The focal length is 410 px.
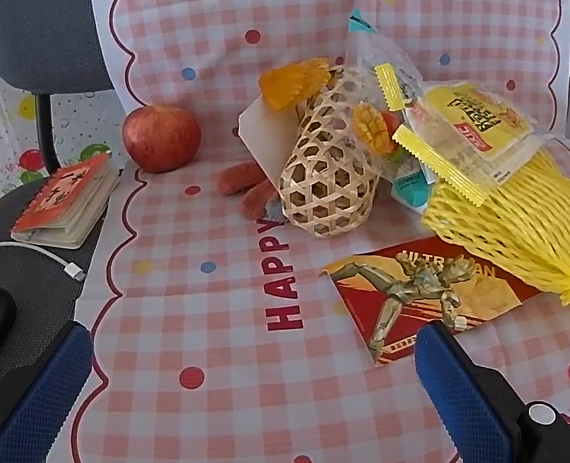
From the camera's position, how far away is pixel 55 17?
32.6 centimetres

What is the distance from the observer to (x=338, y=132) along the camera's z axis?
11.12 inches

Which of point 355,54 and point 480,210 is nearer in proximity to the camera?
point 480,210

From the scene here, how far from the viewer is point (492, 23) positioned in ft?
1.30

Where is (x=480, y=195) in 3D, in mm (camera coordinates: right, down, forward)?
(124, -22, 238)

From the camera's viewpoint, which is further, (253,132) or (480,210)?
(253,132)

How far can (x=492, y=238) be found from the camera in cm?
25.5

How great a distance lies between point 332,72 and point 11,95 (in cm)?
45.7

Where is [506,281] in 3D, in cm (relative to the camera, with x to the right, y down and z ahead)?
(15.9, 3.7, 26.1)

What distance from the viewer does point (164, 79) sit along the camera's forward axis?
391 mm

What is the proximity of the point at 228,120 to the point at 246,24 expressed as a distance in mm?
111

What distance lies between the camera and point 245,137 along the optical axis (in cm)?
28.9

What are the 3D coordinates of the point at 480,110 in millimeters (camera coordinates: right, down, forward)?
(165, -98, 303)

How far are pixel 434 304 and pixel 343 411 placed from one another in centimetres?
9.1

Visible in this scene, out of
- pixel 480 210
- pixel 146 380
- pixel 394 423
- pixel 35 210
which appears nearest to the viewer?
pixel 394 423

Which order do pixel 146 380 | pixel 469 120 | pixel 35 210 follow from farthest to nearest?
pixel 35 210
pixel 469 120
pixel 146 380

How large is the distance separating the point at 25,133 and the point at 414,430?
0.62 metres

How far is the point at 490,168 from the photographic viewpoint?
0.868 feet

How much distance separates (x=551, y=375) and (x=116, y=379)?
0.940ft

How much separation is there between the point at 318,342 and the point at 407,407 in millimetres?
69

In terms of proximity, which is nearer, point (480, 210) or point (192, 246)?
point (480, 210)

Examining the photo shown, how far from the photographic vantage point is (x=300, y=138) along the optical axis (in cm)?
30.0

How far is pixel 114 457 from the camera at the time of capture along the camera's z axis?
0.19m
